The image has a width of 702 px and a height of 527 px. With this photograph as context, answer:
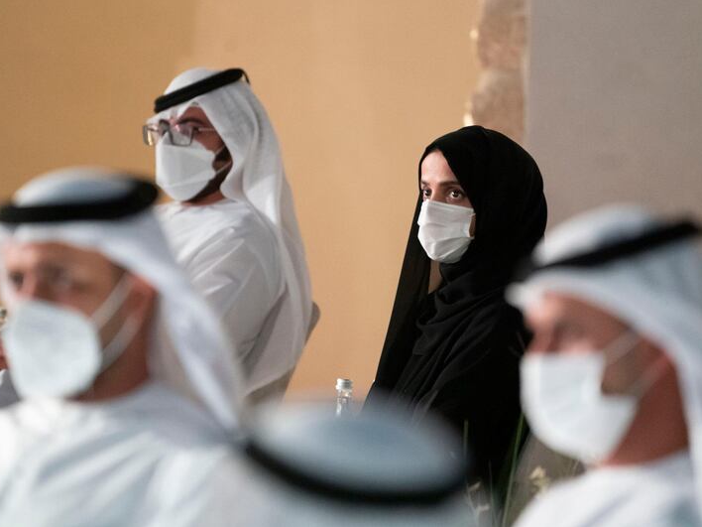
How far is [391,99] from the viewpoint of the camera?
48.4 feet

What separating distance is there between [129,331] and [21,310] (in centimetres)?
18

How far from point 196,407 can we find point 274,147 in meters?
5.18

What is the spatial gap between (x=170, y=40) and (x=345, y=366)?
2.48 metres

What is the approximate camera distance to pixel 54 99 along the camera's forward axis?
1631 centimetres

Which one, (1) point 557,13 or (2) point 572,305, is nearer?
(2) point 572,305

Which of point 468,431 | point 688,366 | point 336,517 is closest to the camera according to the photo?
point 336,517

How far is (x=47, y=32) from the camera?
53.4ft

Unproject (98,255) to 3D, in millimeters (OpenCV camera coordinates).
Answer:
(-423, -13, 4355)

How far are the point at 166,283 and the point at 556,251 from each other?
0.66 metres

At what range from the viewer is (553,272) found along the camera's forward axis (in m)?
4.08

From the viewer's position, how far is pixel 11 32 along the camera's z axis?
16.3 metres

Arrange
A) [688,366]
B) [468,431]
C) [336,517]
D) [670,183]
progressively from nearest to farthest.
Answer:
[336,517] < [688,366] < [468,431] < [670,183]

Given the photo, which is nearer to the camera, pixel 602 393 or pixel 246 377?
pixel 602 393

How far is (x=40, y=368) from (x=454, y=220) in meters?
4.58

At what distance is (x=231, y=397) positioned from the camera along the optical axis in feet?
14.1

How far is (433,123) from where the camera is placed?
1440 centimetres

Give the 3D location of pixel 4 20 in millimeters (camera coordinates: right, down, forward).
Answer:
(-2177, -1526, 16326)

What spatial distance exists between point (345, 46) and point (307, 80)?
392mm

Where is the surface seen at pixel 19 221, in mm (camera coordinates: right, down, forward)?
(-554, -70, 4343)

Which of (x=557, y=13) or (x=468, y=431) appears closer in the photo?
(x=468, y=431)

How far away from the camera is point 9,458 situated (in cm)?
419

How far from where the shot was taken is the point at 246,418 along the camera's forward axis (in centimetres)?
443
